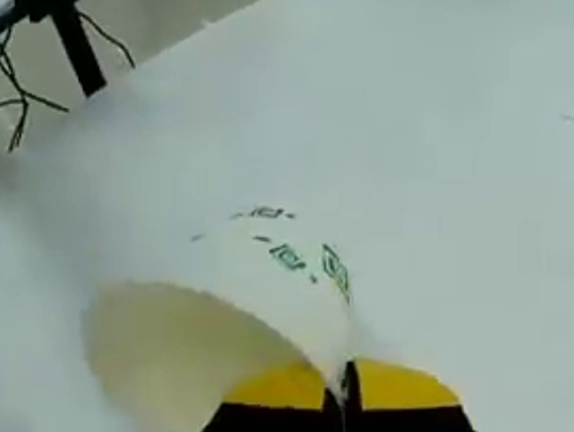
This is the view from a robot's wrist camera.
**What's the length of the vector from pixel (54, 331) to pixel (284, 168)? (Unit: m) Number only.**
0.200

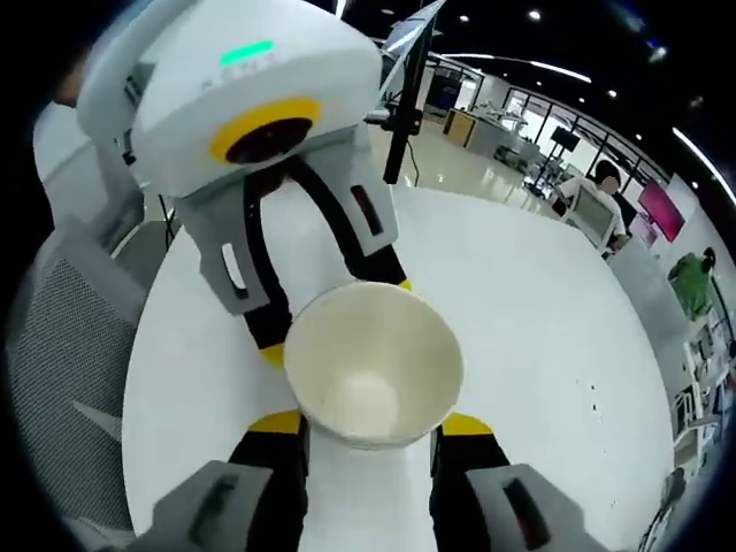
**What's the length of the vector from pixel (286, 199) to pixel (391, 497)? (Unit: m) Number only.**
0.425

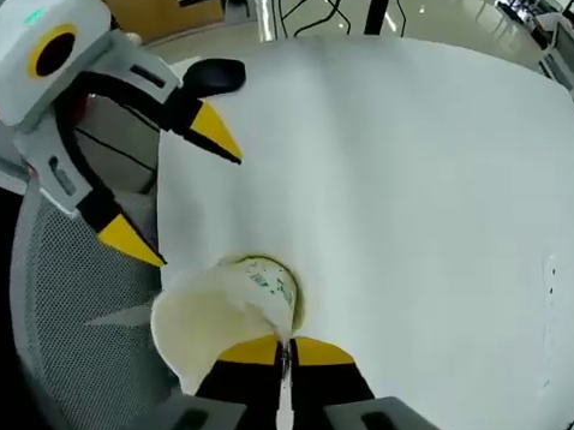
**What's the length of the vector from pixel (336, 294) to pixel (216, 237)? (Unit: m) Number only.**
0.150

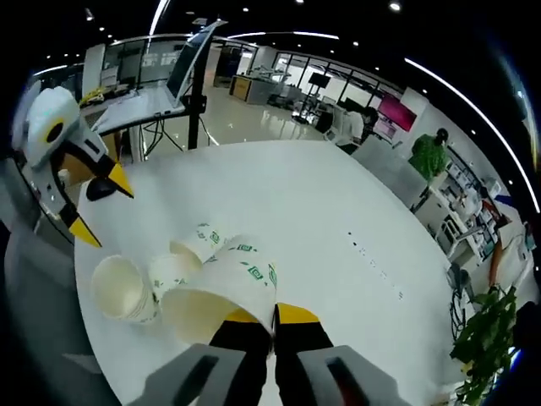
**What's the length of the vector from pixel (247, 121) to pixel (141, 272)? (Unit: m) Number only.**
3.240

